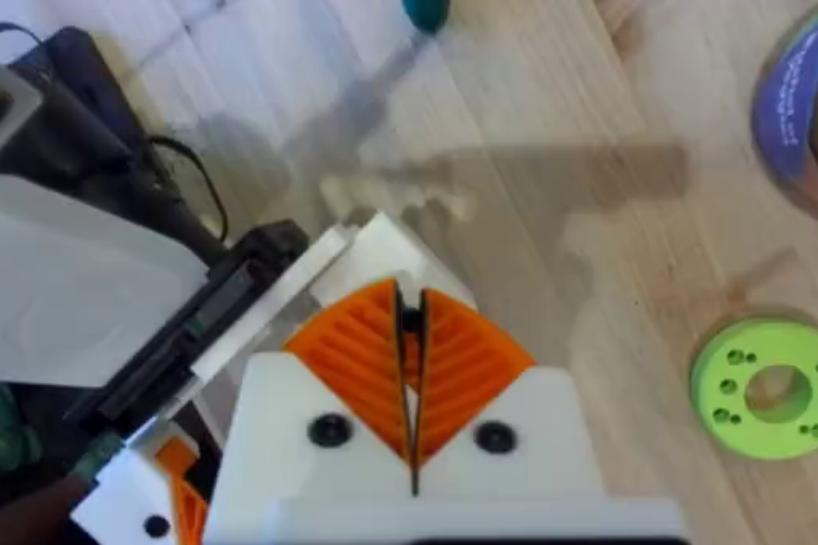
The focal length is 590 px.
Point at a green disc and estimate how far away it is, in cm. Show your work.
Location: (778, 431)
Opposite edges: (773, 319), (773, 459)
Span in pixels = 459 - 319 = 140 px
True span: about 8.8 cm
Depth = focal length * true span / span in pixels = 590 * 8.8 / 140 = 37.1 cm
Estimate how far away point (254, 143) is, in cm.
38.5
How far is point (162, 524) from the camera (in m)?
0.24
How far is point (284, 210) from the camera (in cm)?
39.0
